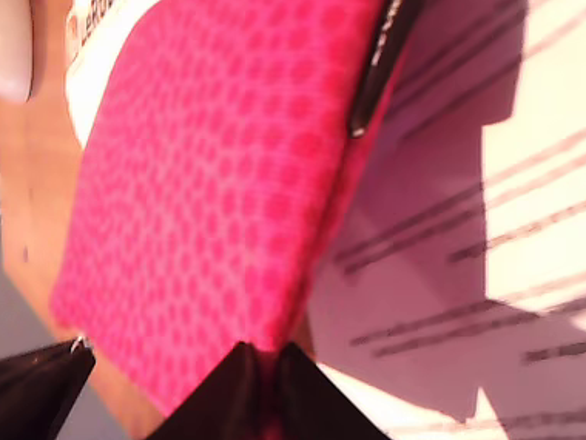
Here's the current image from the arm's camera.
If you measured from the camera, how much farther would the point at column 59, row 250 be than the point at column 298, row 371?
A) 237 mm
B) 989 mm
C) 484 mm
C)
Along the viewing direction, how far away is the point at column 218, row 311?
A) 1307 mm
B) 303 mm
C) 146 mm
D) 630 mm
C)
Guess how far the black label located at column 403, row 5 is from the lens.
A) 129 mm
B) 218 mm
A)
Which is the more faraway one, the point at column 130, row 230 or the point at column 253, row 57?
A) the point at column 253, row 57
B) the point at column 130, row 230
B)
